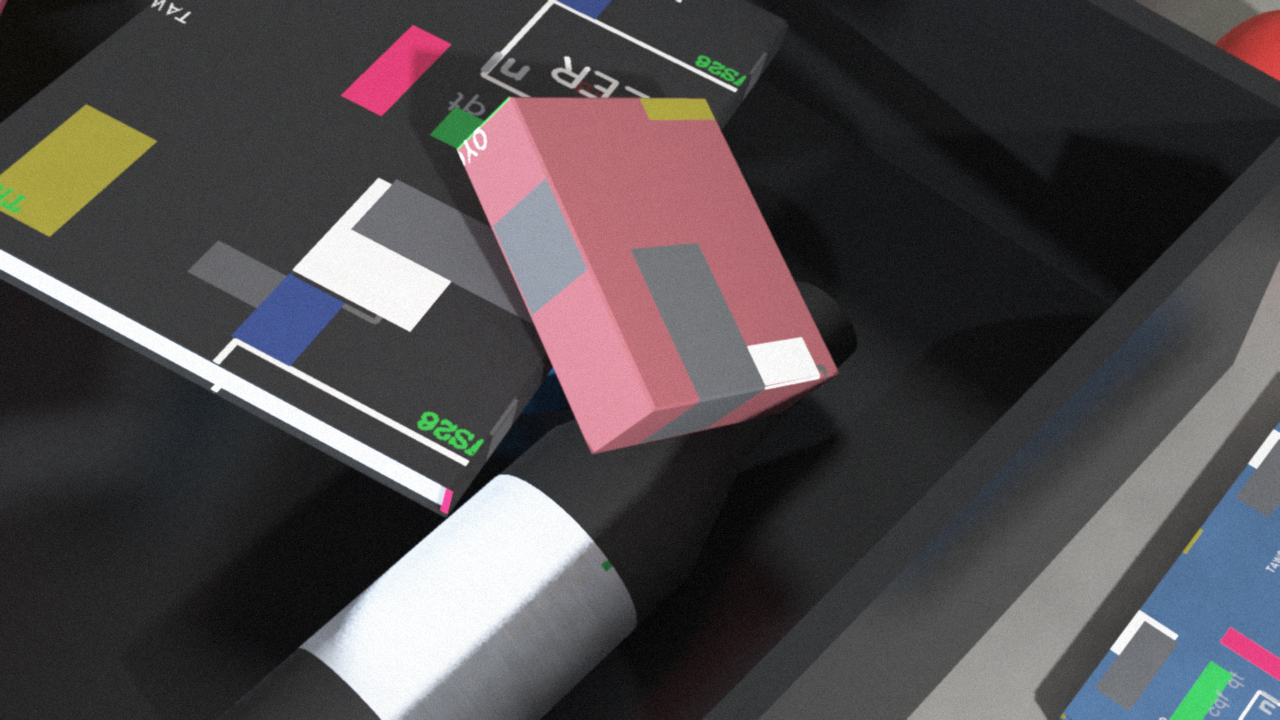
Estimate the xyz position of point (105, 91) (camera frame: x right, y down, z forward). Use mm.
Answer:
(-151, -76, 473)

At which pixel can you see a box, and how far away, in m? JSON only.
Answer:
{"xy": [644, 265], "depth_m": 0.440}

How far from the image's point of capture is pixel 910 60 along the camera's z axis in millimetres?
568

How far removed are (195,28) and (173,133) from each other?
0.153ft

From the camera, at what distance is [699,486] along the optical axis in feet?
1.591

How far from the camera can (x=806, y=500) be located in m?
0.532

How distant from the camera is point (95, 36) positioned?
2.185 ft

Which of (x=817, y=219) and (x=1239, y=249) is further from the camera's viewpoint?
(x=817, y=219)

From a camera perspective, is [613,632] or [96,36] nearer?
[613,632]

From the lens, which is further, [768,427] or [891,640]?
[768,427]

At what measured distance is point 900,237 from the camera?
0.592m

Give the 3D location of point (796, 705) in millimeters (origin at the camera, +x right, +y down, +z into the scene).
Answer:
(36, 80, 385)

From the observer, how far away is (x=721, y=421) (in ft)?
1.525

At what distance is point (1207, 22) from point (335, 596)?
0.399 m

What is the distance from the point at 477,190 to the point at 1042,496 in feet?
0.572

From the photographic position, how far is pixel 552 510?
46.5cm

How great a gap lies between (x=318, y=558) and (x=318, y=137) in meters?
0.135

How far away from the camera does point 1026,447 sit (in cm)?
40.8
